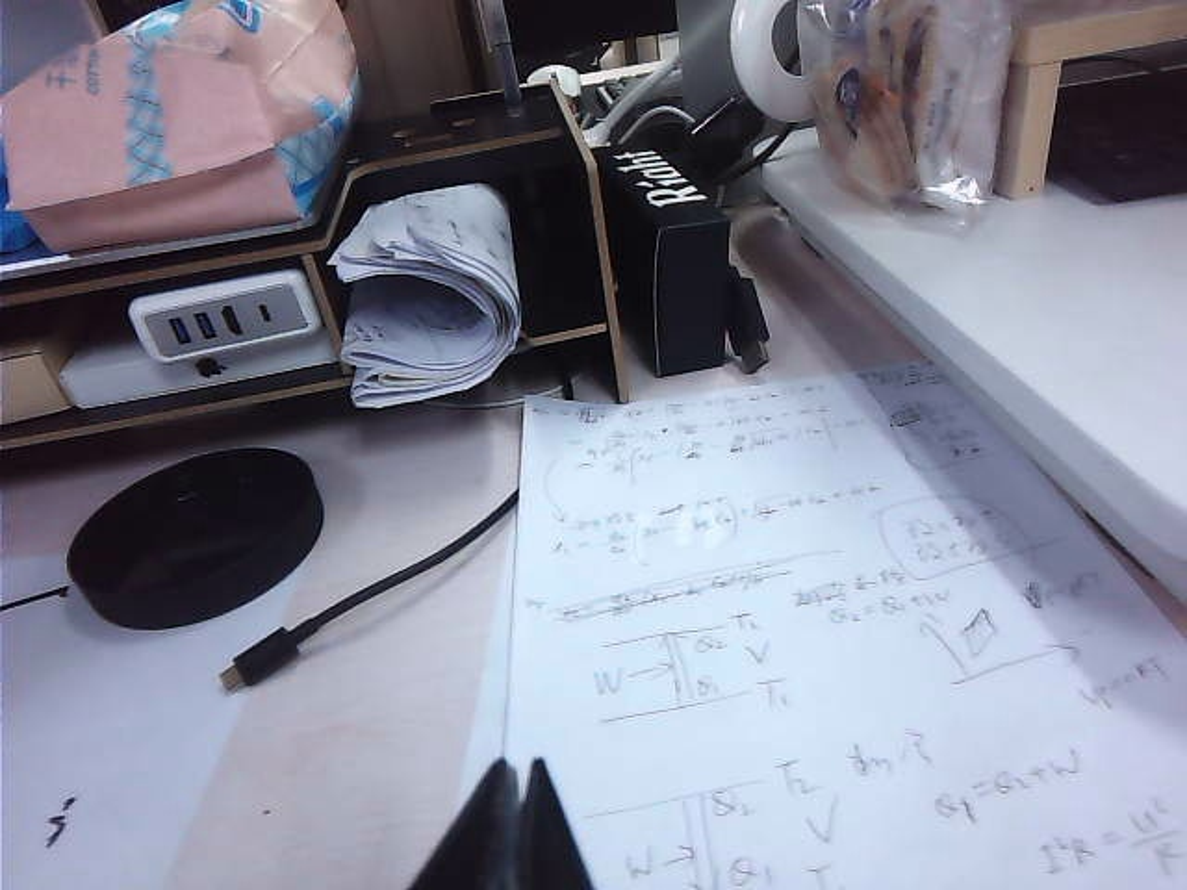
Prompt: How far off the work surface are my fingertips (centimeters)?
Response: 13.6

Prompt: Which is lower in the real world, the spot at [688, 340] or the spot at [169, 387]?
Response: spot at [688, 340]

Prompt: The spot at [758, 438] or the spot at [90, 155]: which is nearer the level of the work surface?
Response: spot at [758, 438]

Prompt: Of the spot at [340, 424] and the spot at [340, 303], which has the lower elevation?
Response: spot at [340, 424]

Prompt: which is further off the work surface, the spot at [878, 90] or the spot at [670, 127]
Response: spot at [878, 90]

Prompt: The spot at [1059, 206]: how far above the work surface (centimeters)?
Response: 5.7

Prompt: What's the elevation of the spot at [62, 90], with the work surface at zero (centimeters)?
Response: 17.7

